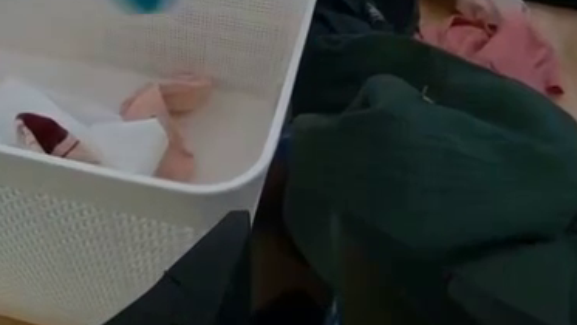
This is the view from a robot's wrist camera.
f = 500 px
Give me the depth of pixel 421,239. 224mm or so.
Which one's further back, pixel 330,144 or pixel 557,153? It would be pixel 557,153.
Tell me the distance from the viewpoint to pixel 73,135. It's roughly 366mm from the lens.
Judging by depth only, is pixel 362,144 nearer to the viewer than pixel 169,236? no
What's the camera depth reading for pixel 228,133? Estimated at 452mm.
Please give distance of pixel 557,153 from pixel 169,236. It's about 218mm.
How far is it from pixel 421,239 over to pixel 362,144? They're about 49mm apart.
